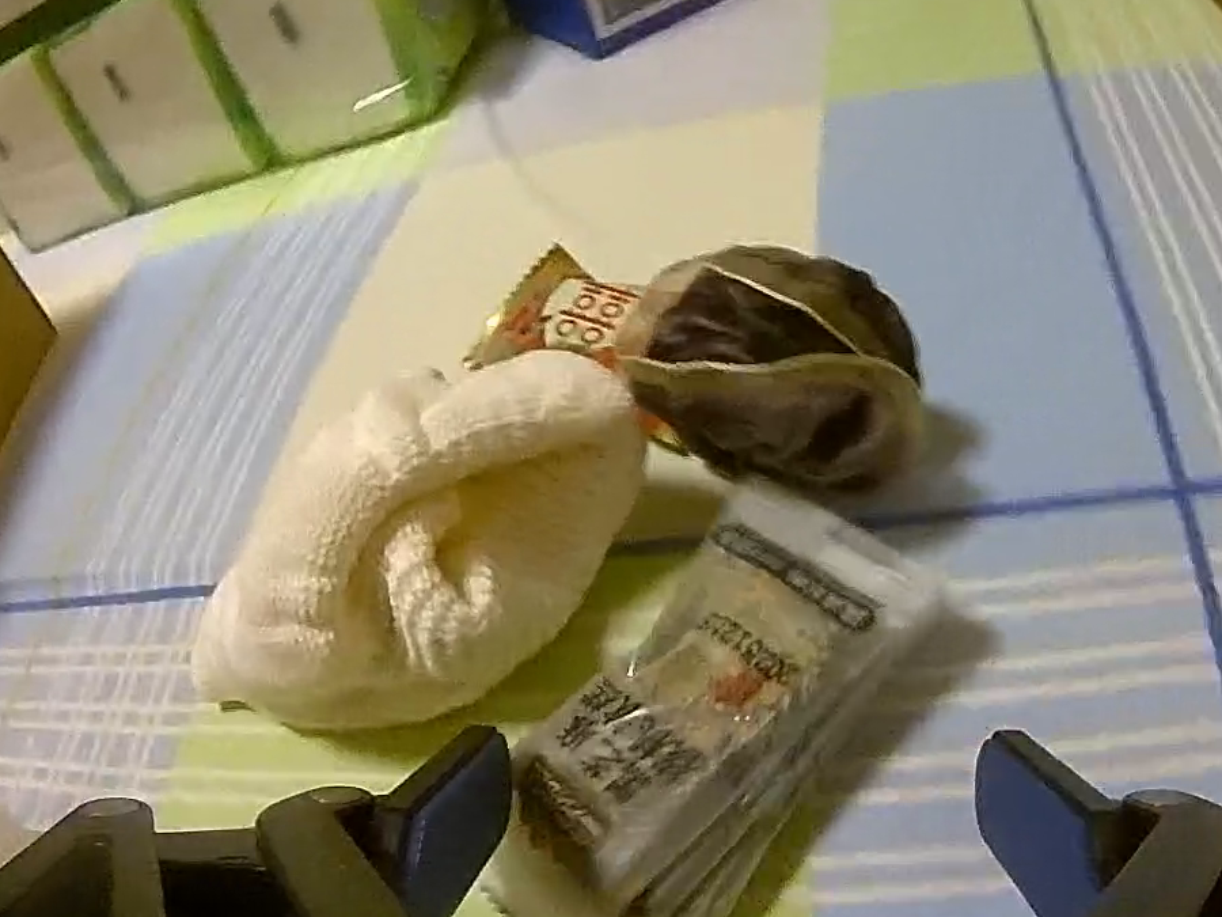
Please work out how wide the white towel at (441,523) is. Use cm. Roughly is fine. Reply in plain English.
6 cm

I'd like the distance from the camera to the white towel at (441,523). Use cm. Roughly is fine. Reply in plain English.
The white towel at (441,523) sits about 17 cm away.

